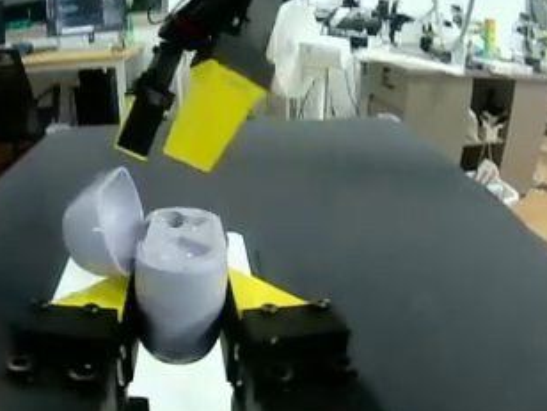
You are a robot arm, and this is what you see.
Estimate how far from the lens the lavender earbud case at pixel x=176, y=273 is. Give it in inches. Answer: About 3.5 inches
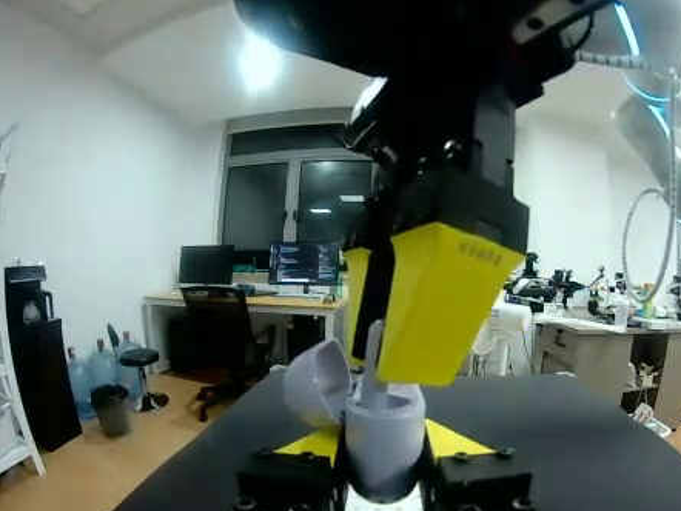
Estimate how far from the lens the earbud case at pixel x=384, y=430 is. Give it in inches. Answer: About 3.0 inches
